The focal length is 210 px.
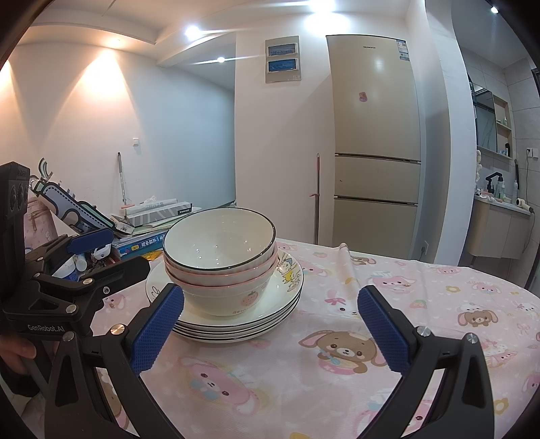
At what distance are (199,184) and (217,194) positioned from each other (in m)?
0.52

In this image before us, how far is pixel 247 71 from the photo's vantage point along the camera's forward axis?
4.989 ft

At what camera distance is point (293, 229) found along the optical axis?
5.839 ft

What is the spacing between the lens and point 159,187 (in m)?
2.36

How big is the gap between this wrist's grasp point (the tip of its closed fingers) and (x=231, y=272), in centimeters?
4.4

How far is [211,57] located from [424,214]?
3001mm

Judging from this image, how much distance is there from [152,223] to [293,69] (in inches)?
66.30

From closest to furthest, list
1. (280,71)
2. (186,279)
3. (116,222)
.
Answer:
(186,279) < (116,222) < (280,71)

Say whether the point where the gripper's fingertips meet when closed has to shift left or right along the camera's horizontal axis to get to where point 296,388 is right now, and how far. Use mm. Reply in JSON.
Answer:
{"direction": "right", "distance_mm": 24}

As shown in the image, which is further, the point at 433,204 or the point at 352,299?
the point at 433,204

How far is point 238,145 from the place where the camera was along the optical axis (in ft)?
5.81

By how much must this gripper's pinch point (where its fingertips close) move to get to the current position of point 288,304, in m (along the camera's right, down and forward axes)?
(0.018, 0.042, 0.067)

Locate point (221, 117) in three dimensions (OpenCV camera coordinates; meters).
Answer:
(-0.845, -1.913, 3.250)

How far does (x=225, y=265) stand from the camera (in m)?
0.21

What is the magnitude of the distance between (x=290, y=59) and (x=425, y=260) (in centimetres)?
194.8

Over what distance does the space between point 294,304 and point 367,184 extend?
1.03 meters

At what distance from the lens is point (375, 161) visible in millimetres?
992

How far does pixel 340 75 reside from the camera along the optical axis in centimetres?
90.2

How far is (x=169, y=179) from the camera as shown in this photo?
2502mm

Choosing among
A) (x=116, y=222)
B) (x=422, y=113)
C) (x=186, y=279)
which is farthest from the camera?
(x=422, y=113)

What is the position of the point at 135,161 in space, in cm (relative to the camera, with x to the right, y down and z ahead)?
(-153.7, -73.5, 195.8)

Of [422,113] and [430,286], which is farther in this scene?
[422,113]

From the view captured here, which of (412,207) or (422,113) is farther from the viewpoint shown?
(422,113)

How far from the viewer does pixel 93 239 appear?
0.528 ft

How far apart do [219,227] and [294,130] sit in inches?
60.84

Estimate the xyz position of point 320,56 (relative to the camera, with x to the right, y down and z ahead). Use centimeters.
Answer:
(43.2, -141.3, 126.4)

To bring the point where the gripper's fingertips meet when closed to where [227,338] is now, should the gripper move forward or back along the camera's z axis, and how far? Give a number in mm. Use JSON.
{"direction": "forward", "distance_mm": 40}
